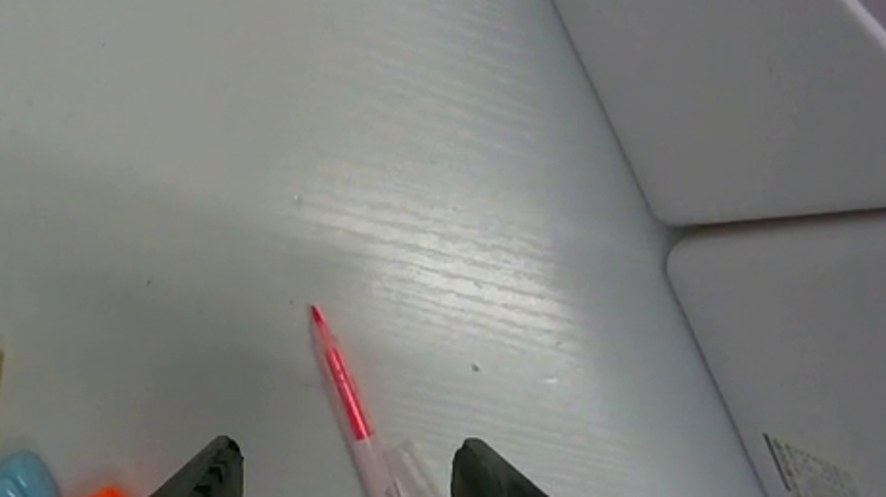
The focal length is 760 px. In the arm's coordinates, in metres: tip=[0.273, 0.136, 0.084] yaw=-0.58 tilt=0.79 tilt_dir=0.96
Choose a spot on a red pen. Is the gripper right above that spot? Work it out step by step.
Red pen: at (378, 482)
Spot straight below the gripper: (340, 396)
Gap right in the picture ≈ 0.011 m
Gap up in the picture ≈ -0.028 m
Picture right, in the arm's axes = (cos(yaw), sin(yaw)) = (cos(-0.58), sin(-0.58)) = (0.836, -0.548)
Picture up, in the arm's axes = (-sin(yaw), cos(yaw)) = (0.548, 0.836)
Move = gap right × picture right + gap up × picture up = 0.011 × (0.836, -0.548) + (-0.028) × (0.548, 0.836) = (-0.006, -0.029) m
Target = tip + move = (0.273, 0.136) + (-0.006, -0.029) = (0.267, 0.107) m
Length of the move = √((-0.006)² + (-0.029)²) = 0.030 m
Lined up (within 0.02 m)? 0.030 ≥ 0.02, so no
